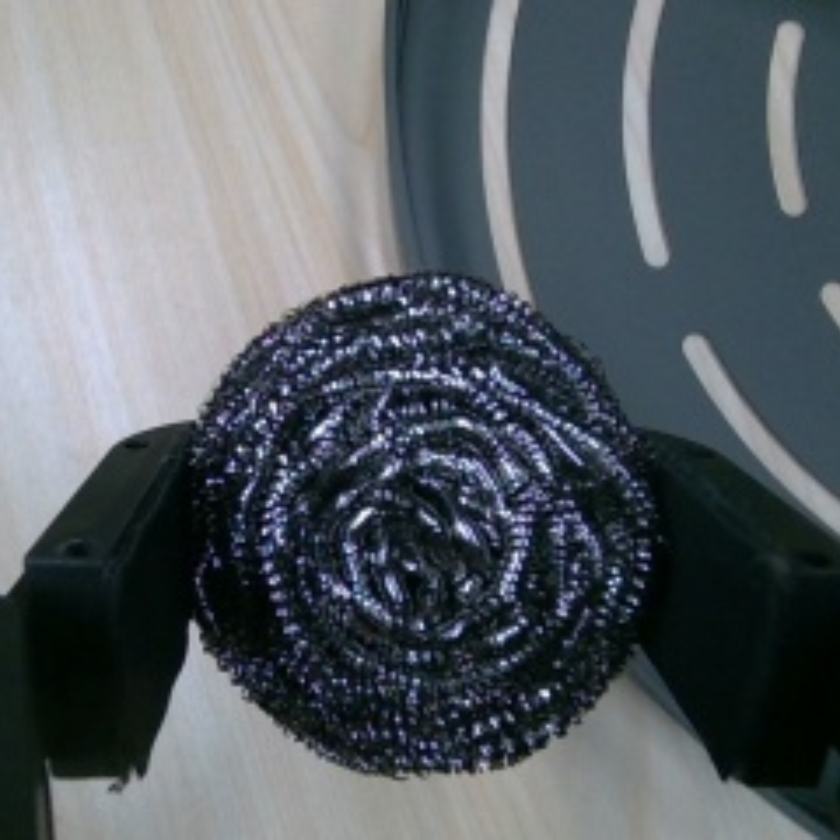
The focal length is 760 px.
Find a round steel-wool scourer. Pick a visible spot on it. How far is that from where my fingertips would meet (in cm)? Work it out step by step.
Where the fingertips would meet: pixel (391, 464), depth ≈ 11.2 cm
Round steel-wool scourer: pixel (428, 512), depth ≈ 7.0 cm
Forward = object depth - fingertip depth = 7.0 - 11.2 = -4.2 cm
Right of the fingertips ≈ 0.0 cm
Down from the fingertips ≈ 0.2 cm
Distance = √(forward² + right² + down²) = √((-4.2)² + 0.0² + 0.2²) = 4.2 cm
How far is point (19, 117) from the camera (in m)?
0.23
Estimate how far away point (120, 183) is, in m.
0.23
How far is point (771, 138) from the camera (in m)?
0.21
